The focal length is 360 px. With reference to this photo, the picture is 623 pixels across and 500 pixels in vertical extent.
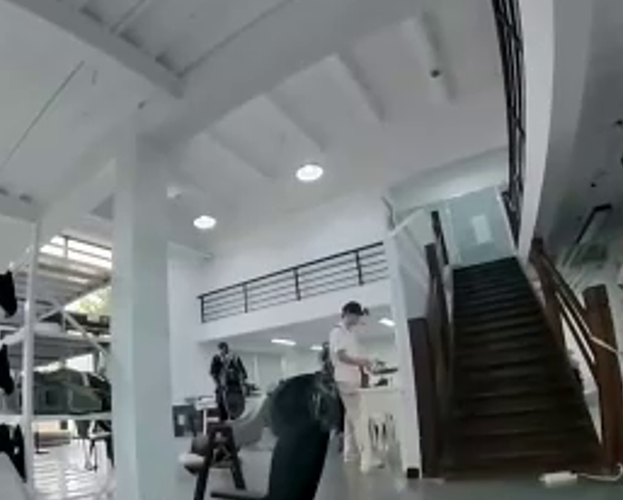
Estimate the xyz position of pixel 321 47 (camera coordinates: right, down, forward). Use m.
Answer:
(0.069, -0.971, 1.729)

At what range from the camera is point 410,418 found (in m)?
2.756

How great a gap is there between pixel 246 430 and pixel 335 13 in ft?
6.898

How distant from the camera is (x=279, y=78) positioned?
1.880 m

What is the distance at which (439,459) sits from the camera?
2.643 meters

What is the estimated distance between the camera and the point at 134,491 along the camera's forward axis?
132.8cm

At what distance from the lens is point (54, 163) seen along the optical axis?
2414 millimetres

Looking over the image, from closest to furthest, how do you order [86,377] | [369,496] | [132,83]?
[86,377] → [132,83] → [369,496]

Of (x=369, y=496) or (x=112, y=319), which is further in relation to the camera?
(x=369, y=496)

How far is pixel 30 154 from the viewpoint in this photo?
7.378ft

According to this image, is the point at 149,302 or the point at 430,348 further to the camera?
the point at 430,348

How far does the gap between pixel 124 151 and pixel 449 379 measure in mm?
3509

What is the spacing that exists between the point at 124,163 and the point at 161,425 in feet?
5.137

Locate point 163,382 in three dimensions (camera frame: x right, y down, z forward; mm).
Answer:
(-756, 670, 1686)

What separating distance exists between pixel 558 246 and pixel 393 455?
3627mm

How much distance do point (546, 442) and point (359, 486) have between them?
1552mm

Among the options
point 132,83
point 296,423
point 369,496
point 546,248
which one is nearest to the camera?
point 296,423

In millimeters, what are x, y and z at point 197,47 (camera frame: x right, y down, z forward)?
(-579, -1137, 1894)

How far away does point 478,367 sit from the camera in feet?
12.206

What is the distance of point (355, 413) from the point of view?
10.486ft

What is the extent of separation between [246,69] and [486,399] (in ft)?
11.011

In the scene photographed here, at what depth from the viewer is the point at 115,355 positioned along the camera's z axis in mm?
1648

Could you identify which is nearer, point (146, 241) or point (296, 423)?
point (296, 423)
